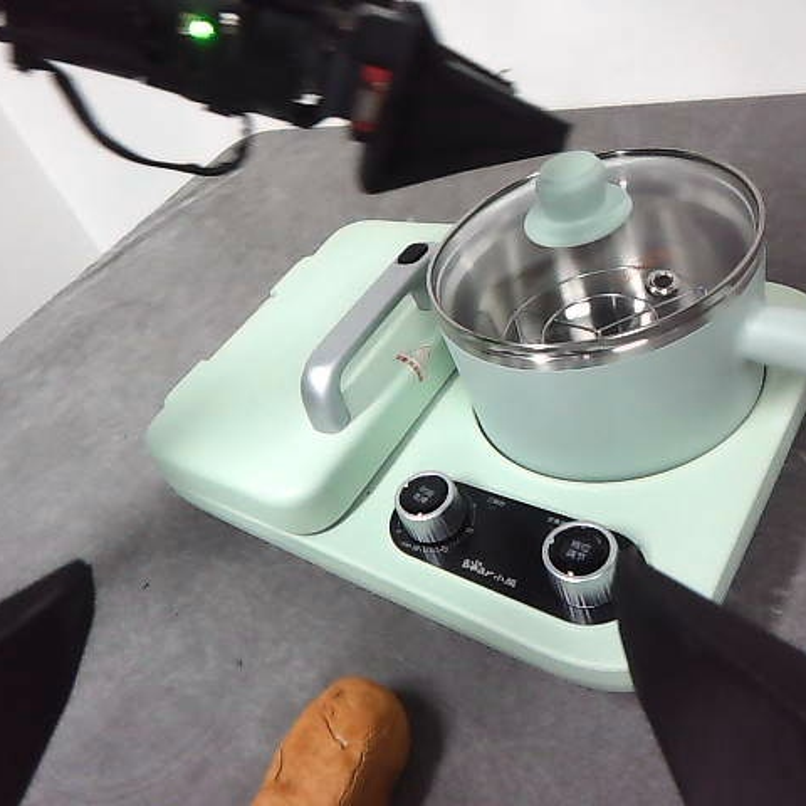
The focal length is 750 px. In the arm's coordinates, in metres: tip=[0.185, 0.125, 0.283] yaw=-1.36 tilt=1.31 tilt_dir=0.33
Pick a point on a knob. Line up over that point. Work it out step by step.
Knob: at (430, 504)
Spot straight below the gripper: below the picture
Gap right in the picture ≈ -0.034 m
Gap up in the picture ≈ 0.191 m
Picture right, in the arm's axes = (cos(yaw), sin(yaw)) = (cos(-1.36), sin(-1.36)) = (0.209, -0.978)
Picture up, in the arm's axes = (-sin(yaw), cos(yaw)) = (0.978, 0.209)
Move = gap right × picture right + gap up × picture up = -0.034 × (0.209, -0.978) + 0.191 × (0.978, 0.209) = (0.180, 0.073) m
Goal = tip + move = (0.185, 0.125) + (0.180, 0.073) = (0.365, 0.198) m
Length of the move = √(0.180² + 0.073²) = 0.194 m
Lined up before the move (within 0.02 m)? 0.194 ≥ 0.02, so no
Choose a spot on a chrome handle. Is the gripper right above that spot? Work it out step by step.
Chrome handle: at (403, 277)
Spot straight below the gripper: below the picture
Gap right in the picture ≈ -0.019 m
Gap up in the picture ≈ 0.317 m
Picture right, in the arm's axes = (cos(yaw), sin(yaw)) = (cos(-1.36), sin(-1.36)) = (0.209, -0.978)
Picture up, in the arm's axes = (-sin(yaw), cos(yaw)) = (0.978, 0.209)
Move = gap right × picture right + gap up × picture up = -0.019 × (0.209, -0.978) + 0.317 × (0.978, 0.209) = (0.306, 0.085) m
Goal = tip + move = (0.185, 0.125) + (0.306, 0.085) = (0.491, 0.210) m
Length of the move = √(0.306² + 0.085²) = 0.318 m
Lined up (within 0.02 m)? 0.318 ≥ 0.02, so no
